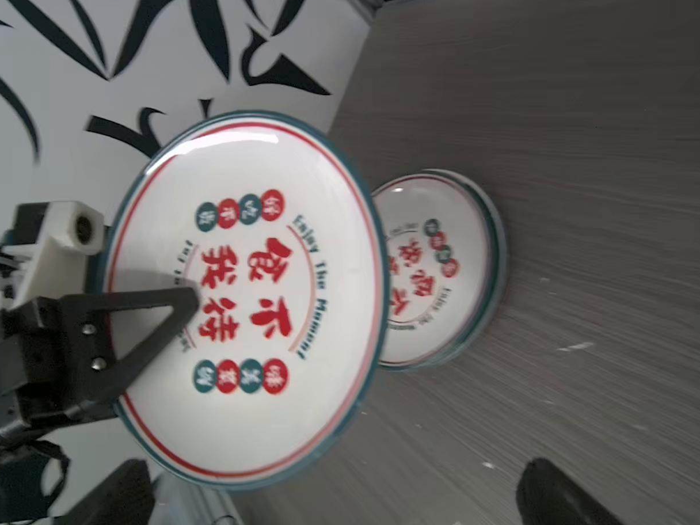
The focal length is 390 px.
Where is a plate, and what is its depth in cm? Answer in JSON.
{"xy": [245, 218], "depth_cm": 24.3}
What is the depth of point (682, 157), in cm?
28.9
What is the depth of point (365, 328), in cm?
20.5
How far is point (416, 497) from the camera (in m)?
0.36
